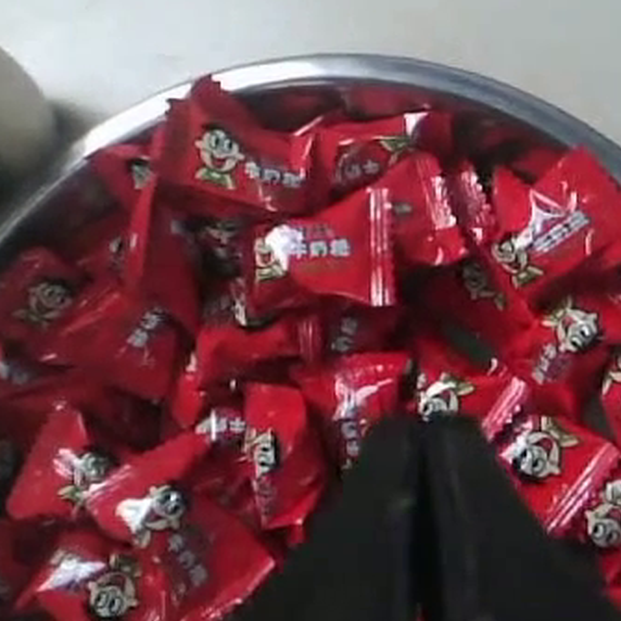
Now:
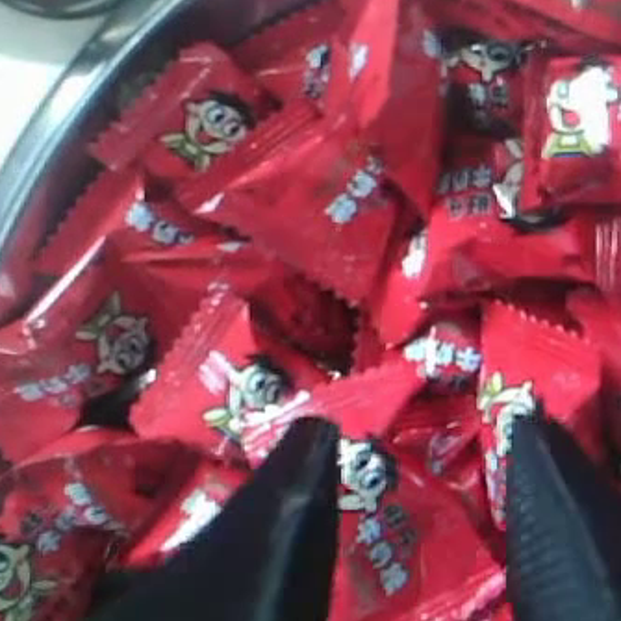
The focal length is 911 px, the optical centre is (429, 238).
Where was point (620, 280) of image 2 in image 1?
[316, 352]
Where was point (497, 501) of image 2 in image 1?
[262, 509]
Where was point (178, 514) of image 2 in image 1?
[49, 566]
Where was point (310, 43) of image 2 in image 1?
[110, 237]
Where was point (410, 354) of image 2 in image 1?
[199, 430]
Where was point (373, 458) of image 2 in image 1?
[173, 494]
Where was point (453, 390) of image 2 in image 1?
[230, 447]
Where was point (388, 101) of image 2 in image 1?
[148, 263]
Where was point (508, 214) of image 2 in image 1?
[242, 322]
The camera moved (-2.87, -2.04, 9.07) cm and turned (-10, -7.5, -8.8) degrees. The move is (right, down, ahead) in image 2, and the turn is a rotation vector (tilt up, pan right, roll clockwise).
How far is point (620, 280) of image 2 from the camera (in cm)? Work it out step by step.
Match in image 1: (316, 352)
Lens distortion: small
With the camera's turn undone = (316, 352) rotated by (10, 7.5, 8.8) degrees = (432, 183)
Disparity in x = 432 - 620 = -188 px
Pixels from centre = 432 - 429 = 3 px
Depth = (focal length · move right - pixels from centre · move ahead) / disparity = (911 · (-2.87) - 3 · 9.07) / (-188) = (-2614.57 - 27.21) / (-188) = -2641.78 / (-188) = 14.1 cm
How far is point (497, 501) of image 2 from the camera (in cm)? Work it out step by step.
Match in image 1: (262, 509)
Lens distortion: small
With the camera's turn undone = (262, 509) rotated by (10, 7.5, 8.8) degrees = (361, 322)
Disparity in y = 322 - 501 = -179 px
Pixels from centre = 322 - 238 = 84 px
Depth = (focal length · move down - pixels from centre · move ahead) / disparity = (911 · (-2.04) - 84 · 9.07) / (-179) = (-1858.44 - 761.88) / (-179) = -2620.32 / (-179) = 14.6 cm
